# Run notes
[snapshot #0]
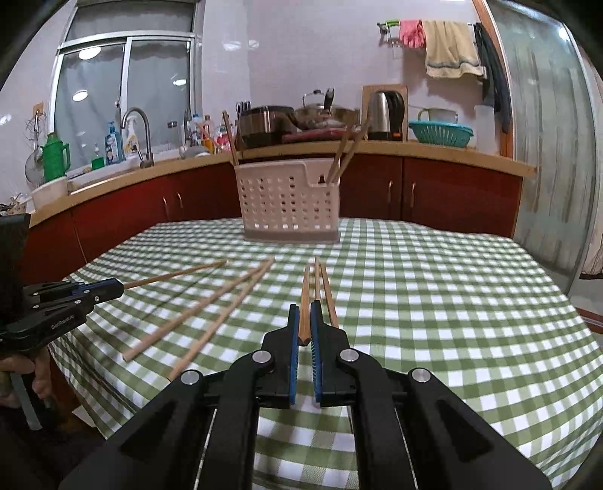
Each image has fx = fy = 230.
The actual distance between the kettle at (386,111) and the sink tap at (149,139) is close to 46.2 in.
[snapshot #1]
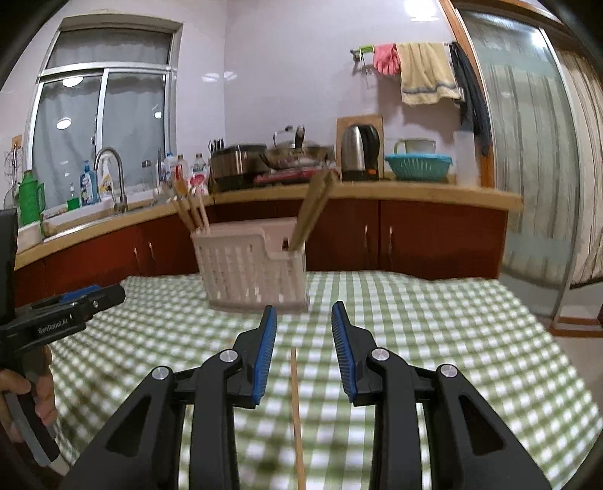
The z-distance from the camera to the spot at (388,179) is 39.3 in.
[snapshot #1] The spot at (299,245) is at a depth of 12.8 in.
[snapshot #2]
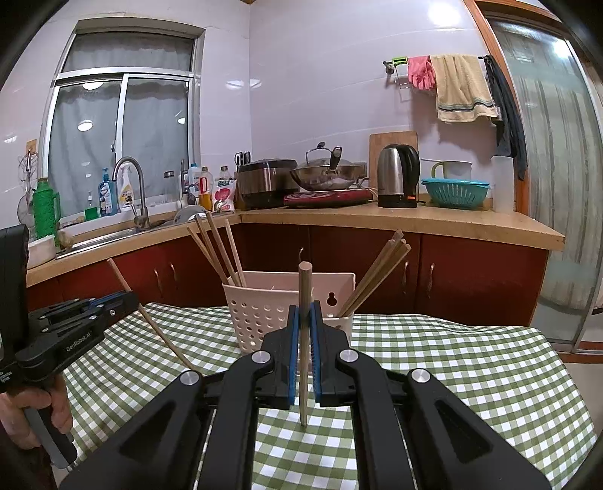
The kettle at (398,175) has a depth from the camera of 28.0 in.
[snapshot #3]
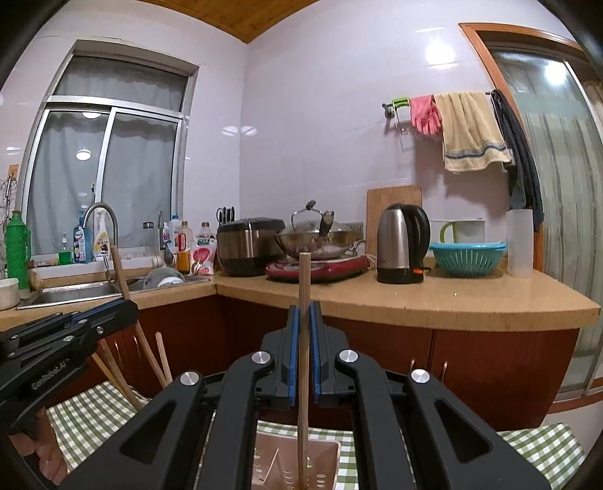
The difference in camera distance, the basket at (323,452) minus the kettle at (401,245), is -17.9 in.
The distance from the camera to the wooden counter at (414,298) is 18.1 in.
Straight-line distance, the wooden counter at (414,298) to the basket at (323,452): 15.3 in.
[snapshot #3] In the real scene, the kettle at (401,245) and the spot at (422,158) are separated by 20.2 in, point to point.
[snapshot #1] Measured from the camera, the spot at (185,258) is 34.4 in away.
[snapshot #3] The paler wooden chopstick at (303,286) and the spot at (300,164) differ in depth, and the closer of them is the paler wooden chopstick at (303,286).
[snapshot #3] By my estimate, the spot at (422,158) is 33.2 in from the camera.
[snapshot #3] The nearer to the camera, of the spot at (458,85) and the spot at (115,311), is the spot at (115,311).
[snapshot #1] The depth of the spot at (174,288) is 19.2 in.
